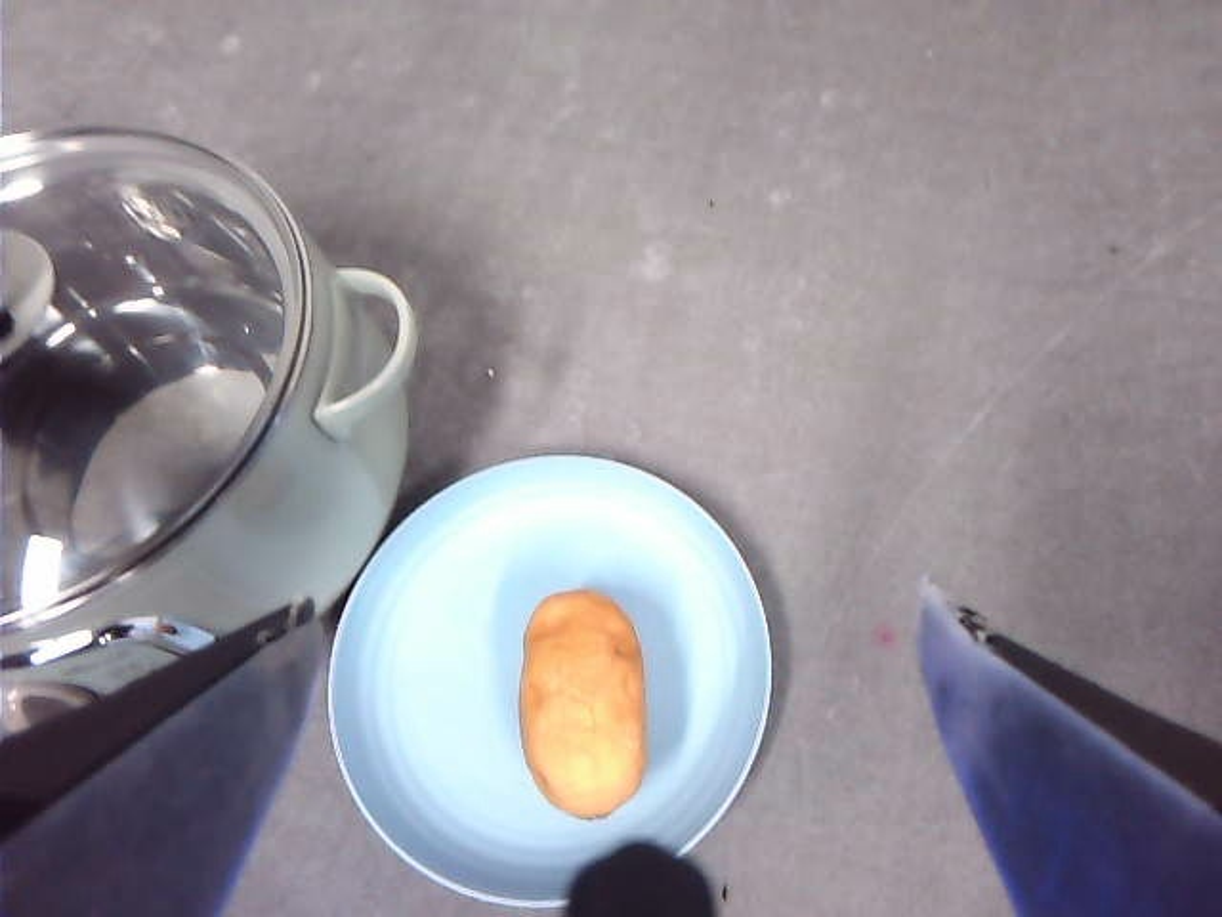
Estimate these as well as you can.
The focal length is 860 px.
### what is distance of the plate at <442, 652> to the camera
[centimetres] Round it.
approx. 41 cm

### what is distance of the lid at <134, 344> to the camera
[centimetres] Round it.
approx. 46 cm

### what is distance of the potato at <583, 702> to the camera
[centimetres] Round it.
approx. 35 cm

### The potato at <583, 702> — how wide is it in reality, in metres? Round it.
approx. 0.05 m

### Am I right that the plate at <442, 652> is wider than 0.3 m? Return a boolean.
false

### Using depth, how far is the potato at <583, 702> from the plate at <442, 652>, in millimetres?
approx. 98 mm

